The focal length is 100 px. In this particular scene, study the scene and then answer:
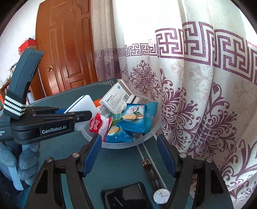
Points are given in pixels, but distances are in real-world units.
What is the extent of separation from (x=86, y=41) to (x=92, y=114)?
1048mm

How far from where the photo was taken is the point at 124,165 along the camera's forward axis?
0.175 metres

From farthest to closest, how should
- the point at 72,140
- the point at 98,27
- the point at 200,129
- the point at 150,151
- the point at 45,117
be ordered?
the point at 98,27
the point at 72,140
the point at 150,151
the point at 200,129
the point at 45,117

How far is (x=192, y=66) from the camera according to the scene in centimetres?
8.6

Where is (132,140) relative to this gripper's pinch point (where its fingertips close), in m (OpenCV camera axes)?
(0.006, 0.023, 0.051)

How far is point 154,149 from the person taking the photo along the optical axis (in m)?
0.199

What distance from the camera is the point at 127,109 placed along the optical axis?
0.754ft

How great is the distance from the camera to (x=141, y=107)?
0.222 m

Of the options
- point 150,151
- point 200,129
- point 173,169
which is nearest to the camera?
point 173,169

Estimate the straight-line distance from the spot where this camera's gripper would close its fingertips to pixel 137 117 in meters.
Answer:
0.063

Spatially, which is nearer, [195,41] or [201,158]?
[195,41]

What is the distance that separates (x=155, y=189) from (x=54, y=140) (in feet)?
0.995

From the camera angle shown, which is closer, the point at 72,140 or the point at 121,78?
the point at 72,140

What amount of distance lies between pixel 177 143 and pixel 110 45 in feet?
2.114

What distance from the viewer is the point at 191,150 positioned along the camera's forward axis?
0.478 feet

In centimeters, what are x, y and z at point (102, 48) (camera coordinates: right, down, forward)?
(-18.0, -40.9, 56.1)

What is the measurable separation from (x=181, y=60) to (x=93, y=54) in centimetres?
106.4

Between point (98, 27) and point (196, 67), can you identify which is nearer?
point (196, 67)

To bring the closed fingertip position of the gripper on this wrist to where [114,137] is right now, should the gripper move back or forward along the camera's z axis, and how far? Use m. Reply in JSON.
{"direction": "forward", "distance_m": 0.058}

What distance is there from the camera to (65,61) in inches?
33.27

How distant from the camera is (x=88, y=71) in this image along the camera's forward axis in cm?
99.7

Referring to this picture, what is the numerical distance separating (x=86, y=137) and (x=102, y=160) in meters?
0.061

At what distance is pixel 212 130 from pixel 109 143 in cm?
18.0

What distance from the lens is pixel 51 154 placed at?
7.46 inches

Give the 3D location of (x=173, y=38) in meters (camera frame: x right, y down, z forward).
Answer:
(0.064, -0.101, 0.104)

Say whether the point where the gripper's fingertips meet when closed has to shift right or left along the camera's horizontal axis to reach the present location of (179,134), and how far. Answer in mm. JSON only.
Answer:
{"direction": "right", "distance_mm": 81}

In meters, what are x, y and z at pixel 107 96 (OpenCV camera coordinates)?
(-0.058, -0.032, 0.254)
